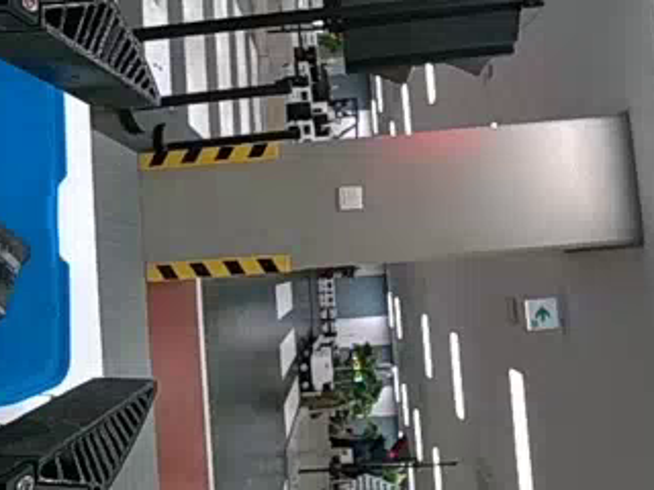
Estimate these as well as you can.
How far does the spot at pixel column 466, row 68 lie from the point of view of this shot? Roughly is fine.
roughly 78 in
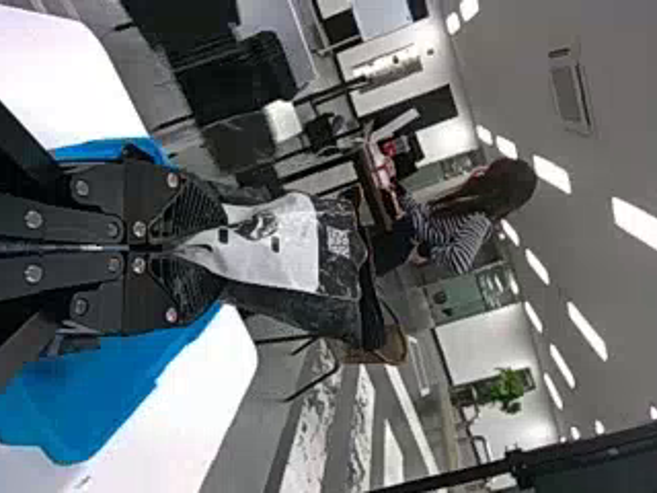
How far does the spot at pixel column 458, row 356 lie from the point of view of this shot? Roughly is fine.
roughly 259 in
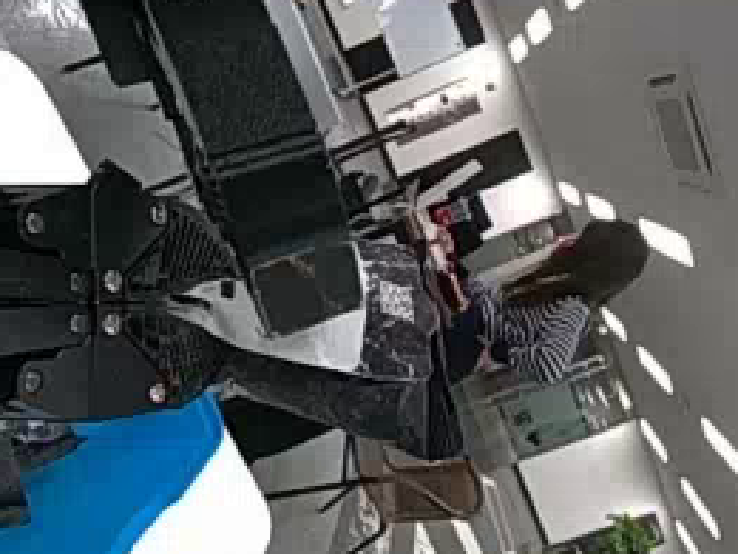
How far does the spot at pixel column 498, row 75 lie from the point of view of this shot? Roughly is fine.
roughly 252 in
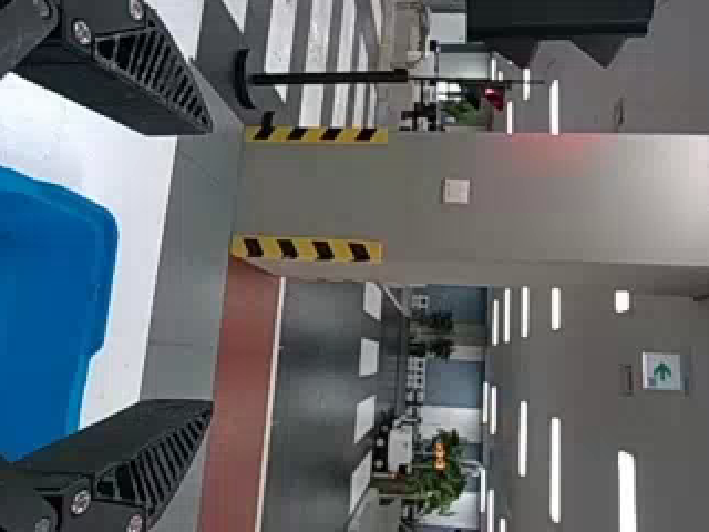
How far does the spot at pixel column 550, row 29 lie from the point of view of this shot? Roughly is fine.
roughly 73 in
